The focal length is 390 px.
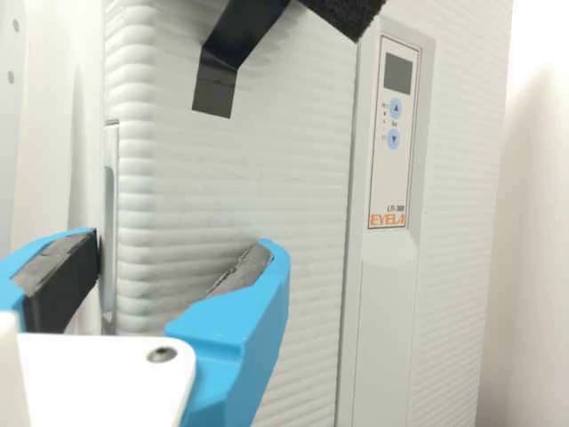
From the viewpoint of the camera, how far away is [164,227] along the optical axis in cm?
11.1

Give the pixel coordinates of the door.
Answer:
(221,179)
